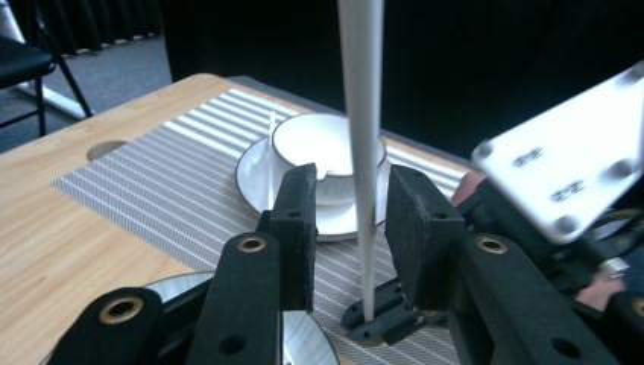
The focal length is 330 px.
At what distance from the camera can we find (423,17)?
3.618 ft

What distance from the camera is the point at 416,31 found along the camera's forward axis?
1.134 m

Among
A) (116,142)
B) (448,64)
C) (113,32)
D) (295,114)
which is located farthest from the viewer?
(113,32)

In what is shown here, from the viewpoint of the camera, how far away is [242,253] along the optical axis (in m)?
0.068

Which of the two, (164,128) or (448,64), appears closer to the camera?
(164,128)

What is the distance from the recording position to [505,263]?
0.214 ft

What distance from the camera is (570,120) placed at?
140 millimetres

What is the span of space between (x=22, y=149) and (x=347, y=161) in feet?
1.236

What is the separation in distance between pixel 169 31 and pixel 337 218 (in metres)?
1.298

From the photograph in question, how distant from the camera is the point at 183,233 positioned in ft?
1.038

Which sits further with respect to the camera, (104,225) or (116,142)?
(116,142)

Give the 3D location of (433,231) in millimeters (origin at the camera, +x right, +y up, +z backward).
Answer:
(25, -11, -74)

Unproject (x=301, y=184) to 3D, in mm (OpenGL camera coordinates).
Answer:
(-6, 0, -94)

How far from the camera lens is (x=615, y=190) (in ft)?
0.407

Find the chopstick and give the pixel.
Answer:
(362, 114)

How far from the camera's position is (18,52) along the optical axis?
0.929 metres

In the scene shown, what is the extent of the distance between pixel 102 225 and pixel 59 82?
6.031 ft
